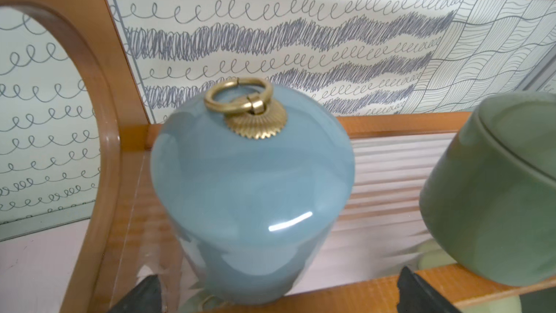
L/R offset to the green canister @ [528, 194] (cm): 10.4 right
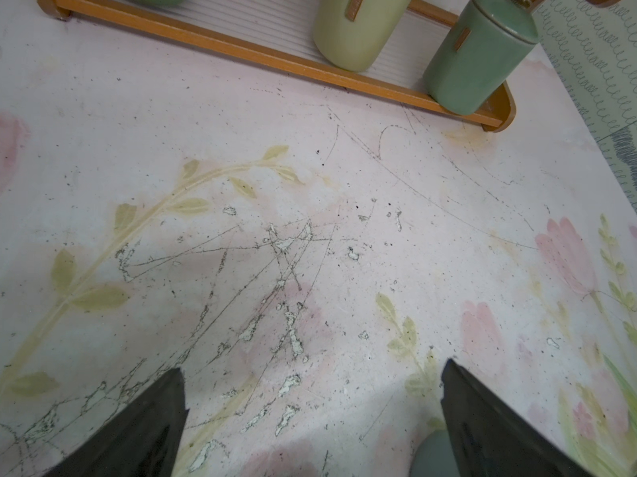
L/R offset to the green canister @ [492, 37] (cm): 16.8 right
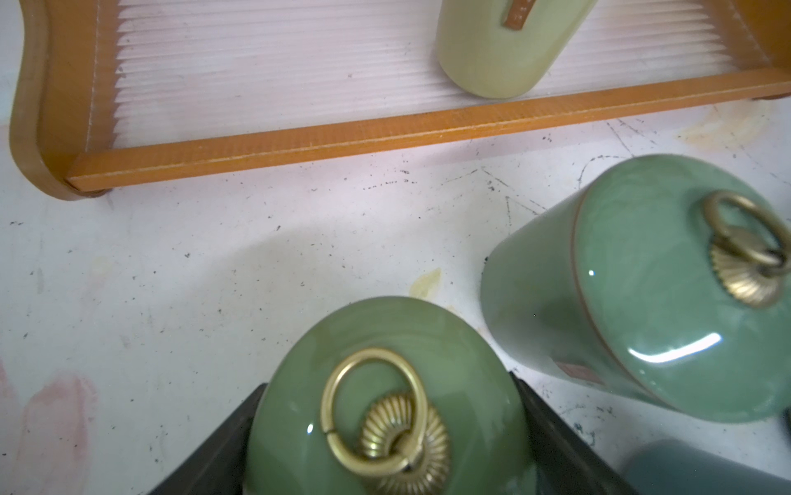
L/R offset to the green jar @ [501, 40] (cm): 5.8 right
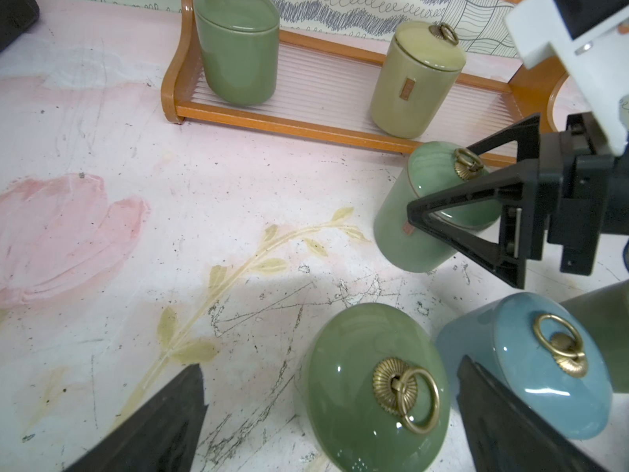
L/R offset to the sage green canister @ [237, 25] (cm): 8.1 left
